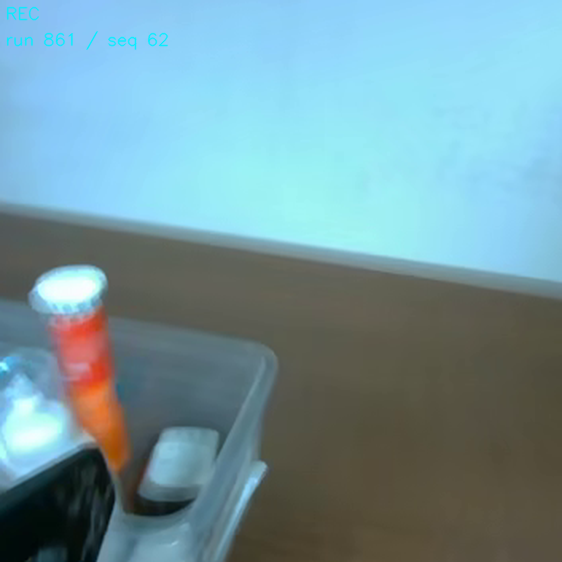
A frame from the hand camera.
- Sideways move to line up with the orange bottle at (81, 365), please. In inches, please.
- Left: 6.2 in.
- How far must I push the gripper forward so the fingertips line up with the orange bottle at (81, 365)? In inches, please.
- 6.8 in.
